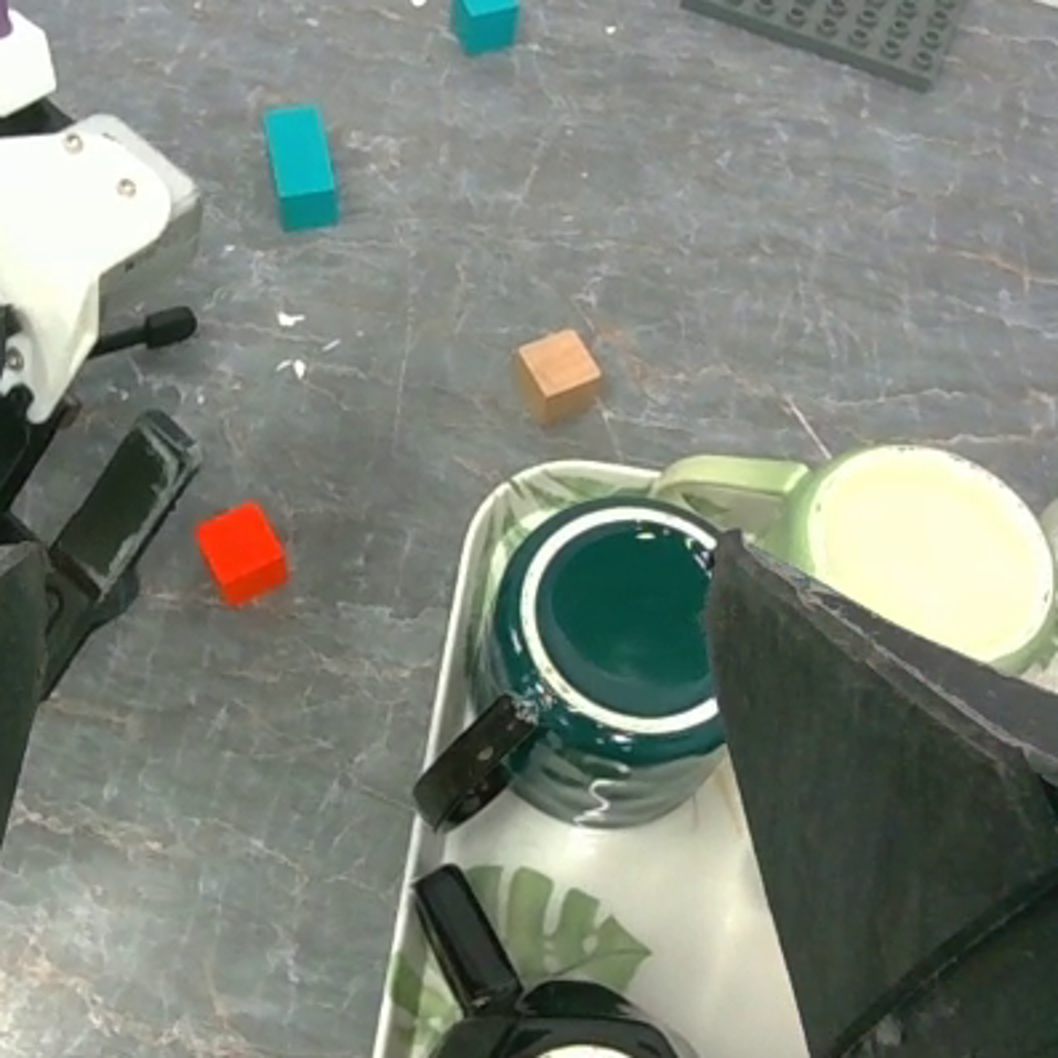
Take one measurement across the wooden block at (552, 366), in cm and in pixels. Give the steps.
Physical span ~ 3.4 cm
Edge pixels: (538, 338), (576, 415)
Span in the image = sqrt((576 - 538)**2 + (415 - 338)**2) = 86 px
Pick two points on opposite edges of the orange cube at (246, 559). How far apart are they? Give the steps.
Physical span ~ 3.3 cm
Edge pixels: (224, 512), (262, 594)
Span in the image = sqrt((262 - 224)**2 + (594 - 512)**2) = 90 px
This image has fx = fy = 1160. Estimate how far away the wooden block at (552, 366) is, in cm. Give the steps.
Depth = focal length * physical span / span in the image = 1160 * 3.4 / 86 = 45.9 cm
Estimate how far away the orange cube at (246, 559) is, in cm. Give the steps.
Depth = focal length * physical span / span in the image = 1160 * 3.3 / 90 = 42.5 cm
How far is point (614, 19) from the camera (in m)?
0.578
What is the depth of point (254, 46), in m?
0.567
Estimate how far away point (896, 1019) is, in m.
0.094
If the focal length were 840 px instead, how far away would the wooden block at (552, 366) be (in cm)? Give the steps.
Depth = focal length * physical span / span in the image = 840 * 3.4 / 86 = 33.2 cm
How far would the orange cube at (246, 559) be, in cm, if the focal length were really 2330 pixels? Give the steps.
Depth = focal length * physical span / span in the image = 2330 * 3.3 / 90 = 85.4 cm
